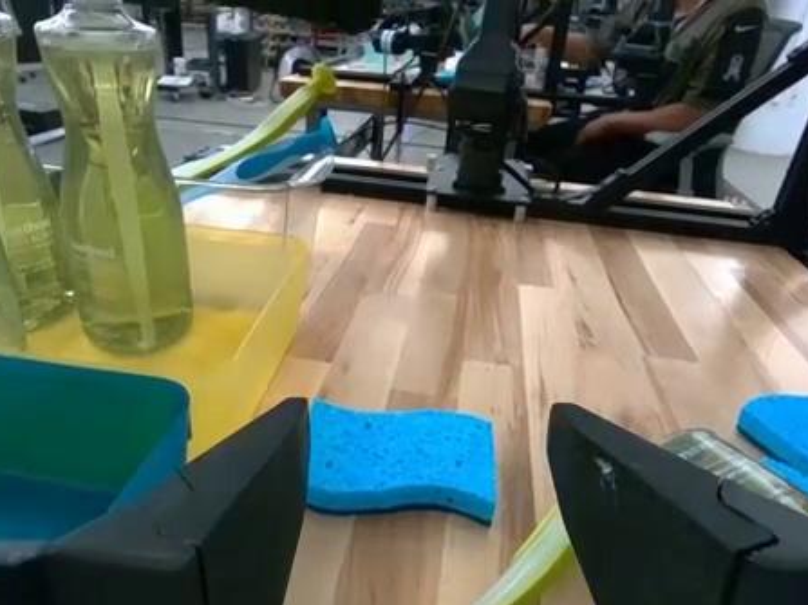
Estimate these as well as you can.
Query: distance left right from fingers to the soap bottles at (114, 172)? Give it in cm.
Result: The left/right gap between the gripper fingers and the soap bottles at (114, 172) measures 18.2 centimeters left.
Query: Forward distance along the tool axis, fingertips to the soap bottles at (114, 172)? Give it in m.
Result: Depth-wise, along the approach, the soap bottles at (114, 172) lies in front of the fingers by 0.281 meters.
